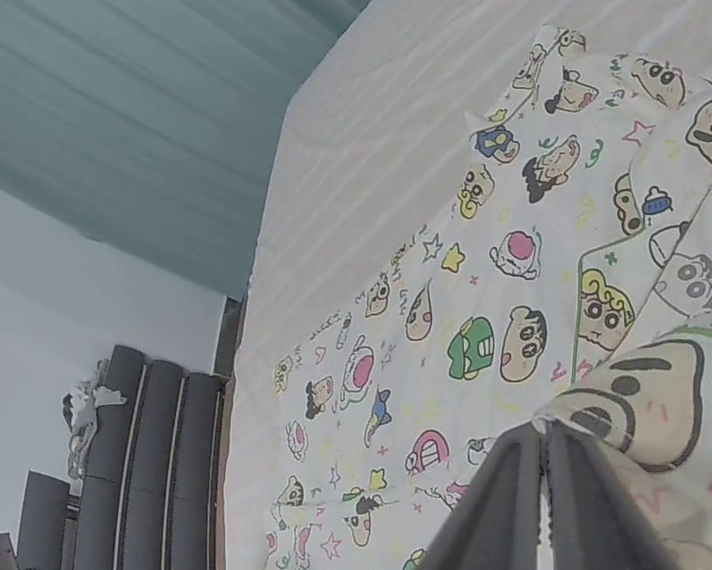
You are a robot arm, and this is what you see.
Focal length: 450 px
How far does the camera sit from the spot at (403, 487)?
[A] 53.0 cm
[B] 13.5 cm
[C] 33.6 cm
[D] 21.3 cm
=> [C] 33.6 cm
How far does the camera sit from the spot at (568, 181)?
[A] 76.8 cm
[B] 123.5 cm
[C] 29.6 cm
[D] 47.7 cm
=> [C] 29.6 cm
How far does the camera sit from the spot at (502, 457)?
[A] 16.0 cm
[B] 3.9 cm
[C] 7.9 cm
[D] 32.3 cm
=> [C] 7.9 cm
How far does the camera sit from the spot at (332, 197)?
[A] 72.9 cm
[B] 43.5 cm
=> [A] 72.9 cm
